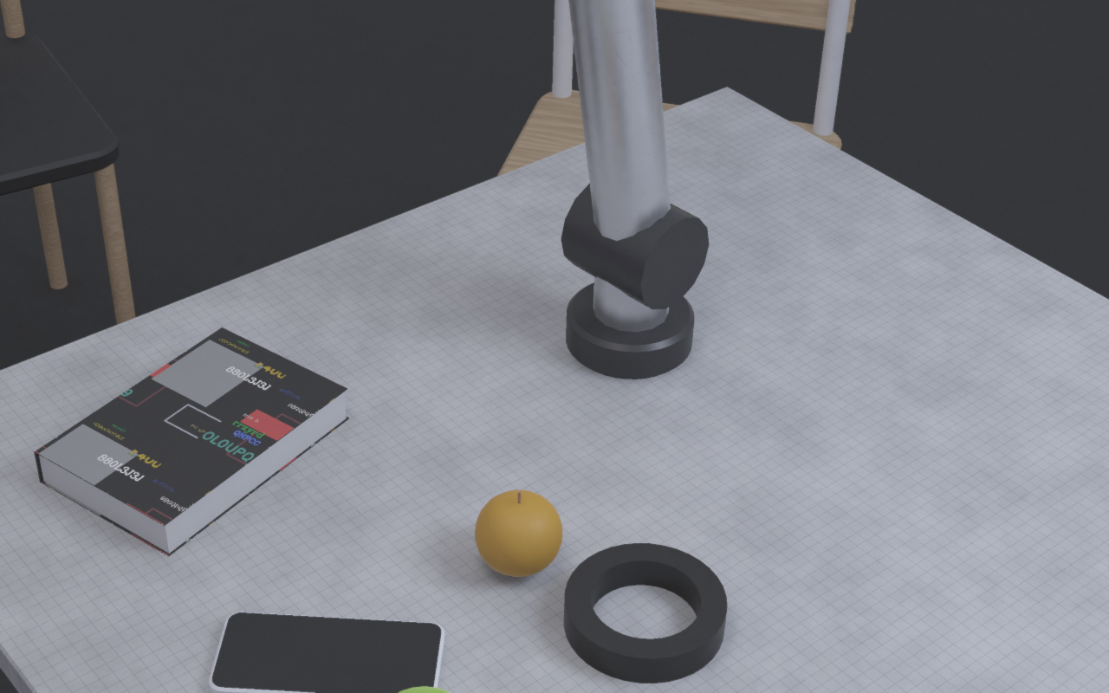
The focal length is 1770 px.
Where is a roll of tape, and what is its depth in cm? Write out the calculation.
Position in the image: (638, 651)
Endpoints: (564, 613), (726, 613)
Size in the image = 726 − 564 = 162 px
True size ≈ 11.1 cm
Depth = focal length × true size / size in the image = 1770 × 11.1 / 162 = 121.3 cm
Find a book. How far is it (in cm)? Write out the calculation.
Position in the image: (192, 439)
Endpoints: (92, 511), (289, 360)
Size in the image = √((289 − 92)² + (511 − 360)²) = 248 px
True size ≈ 20.0 cm
Depth = focal length × true size / size in the image = 1770 × 20.0 / 248 = 142.7 cm
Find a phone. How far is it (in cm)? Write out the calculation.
Position in the image: (325, 655)
Endpoints: (217, 652), (442, 652)
Size in the image = 442 − 217 = 225 px
True size ≈ 15.1 cm
Depth = focal length × true size / size in the image = 1770 × 15.1 / 225 = 118.8 cm
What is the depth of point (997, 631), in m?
1.237
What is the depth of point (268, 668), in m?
1.181
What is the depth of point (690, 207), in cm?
167.6
